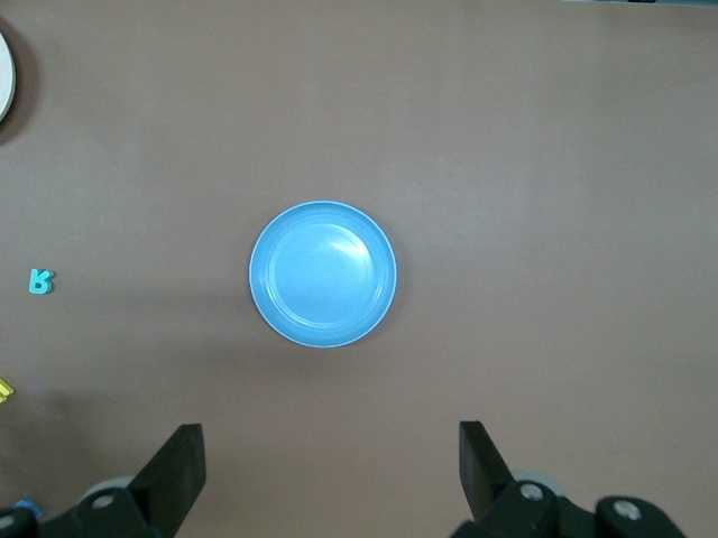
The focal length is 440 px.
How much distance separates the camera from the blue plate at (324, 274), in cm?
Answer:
59.9 centimeters.
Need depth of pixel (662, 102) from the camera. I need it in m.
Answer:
0.585 meters.
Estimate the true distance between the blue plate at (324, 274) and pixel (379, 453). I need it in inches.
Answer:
10.5 inches.
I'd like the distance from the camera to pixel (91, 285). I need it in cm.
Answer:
61.0 centimeters.
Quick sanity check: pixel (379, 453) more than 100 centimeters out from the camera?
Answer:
No.
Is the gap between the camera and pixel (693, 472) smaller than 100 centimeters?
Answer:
Yes.
